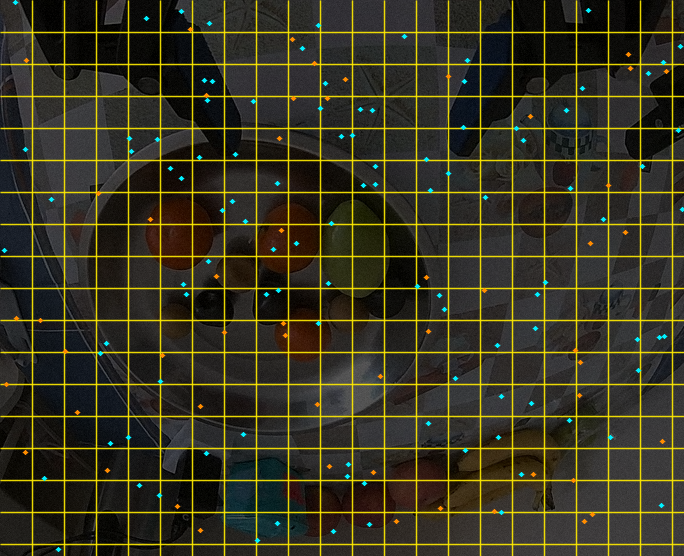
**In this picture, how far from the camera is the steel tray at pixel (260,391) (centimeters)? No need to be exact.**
Approximately 25 cm

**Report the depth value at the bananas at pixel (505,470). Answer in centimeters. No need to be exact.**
Approximately 33 cm

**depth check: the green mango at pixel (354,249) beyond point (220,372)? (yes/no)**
No

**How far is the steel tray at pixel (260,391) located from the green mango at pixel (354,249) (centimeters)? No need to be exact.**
Approximately 16 cm

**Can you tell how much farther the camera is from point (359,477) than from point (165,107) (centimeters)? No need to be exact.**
Approximately 23 cm

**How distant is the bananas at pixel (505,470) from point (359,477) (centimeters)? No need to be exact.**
Approximately 19 cm

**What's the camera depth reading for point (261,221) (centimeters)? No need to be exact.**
Approximately 19 cm

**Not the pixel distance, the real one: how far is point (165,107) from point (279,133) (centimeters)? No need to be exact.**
Approximately 8 cm

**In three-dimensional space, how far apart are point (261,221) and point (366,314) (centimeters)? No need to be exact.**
Approximately 9 cm

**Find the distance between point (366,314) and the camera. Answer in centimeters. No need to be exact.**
Approximately 21 cm

